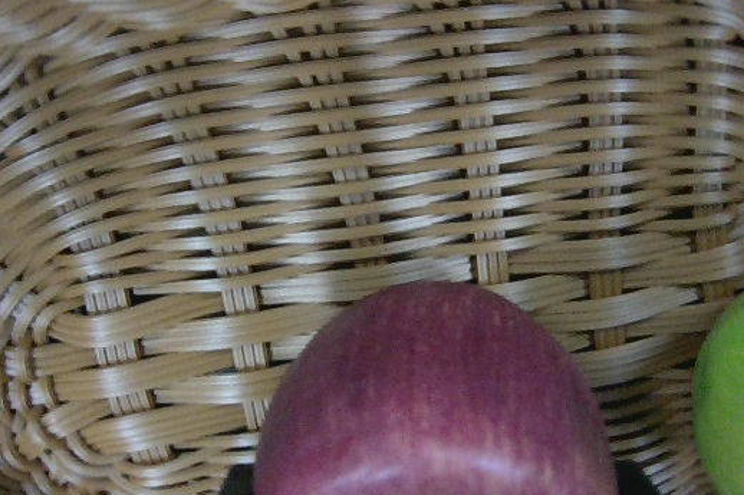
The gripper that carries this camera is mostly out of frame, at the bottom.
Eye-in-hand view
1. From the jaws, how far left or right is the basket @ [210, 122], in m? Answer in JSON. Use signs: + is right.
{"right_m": -0.052}
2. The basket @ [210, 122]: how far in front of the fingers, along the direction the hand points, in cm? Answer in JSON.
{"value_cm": 0.6}
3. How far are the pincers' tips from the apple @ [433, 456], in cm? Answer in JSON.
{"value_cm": 4.8}
